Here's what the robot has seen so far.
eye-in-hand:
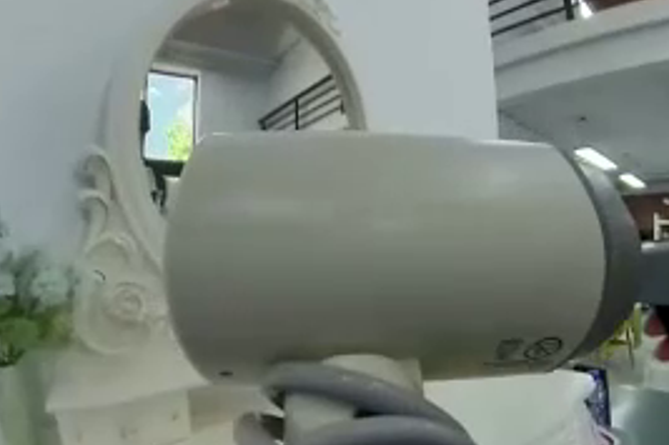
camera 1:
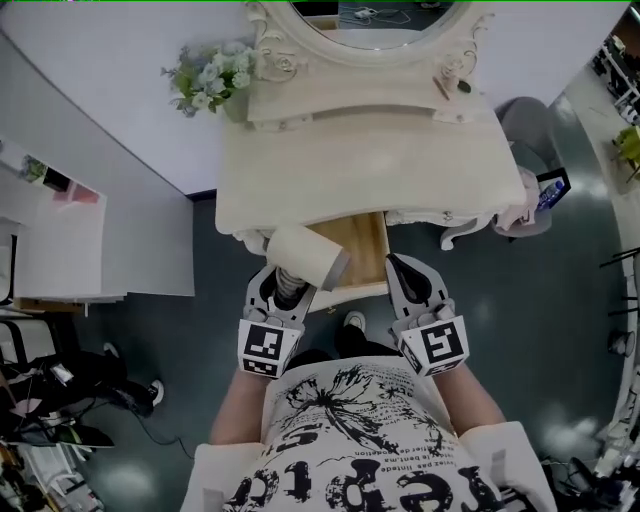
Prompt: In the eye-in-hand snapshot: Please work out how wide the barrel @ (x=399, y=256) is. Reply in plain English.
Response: Around 5.0 cm, I'd say.

